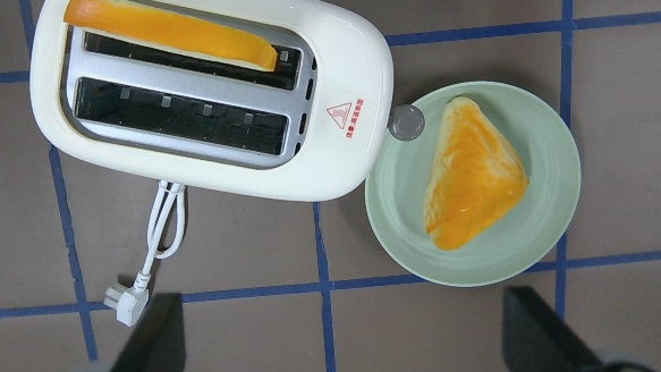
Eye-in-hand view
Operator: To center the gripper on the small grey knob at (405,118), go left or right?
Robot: Easy: right.
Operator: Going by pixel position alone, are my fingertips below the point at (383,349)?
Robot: No.
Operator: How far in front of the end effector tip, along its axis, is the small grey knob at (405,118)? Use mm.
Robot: Roughly 189 mm ahead of the tips.
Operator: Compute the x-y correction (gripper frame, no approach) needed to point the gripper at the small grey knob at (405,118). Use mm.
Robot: Move 56 mm right and 32 mm up.
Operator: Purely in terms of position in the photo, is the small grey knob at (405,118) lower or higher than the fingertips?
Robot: In the photo, the small grey knob at (405,118) appears higher than the fingertips.
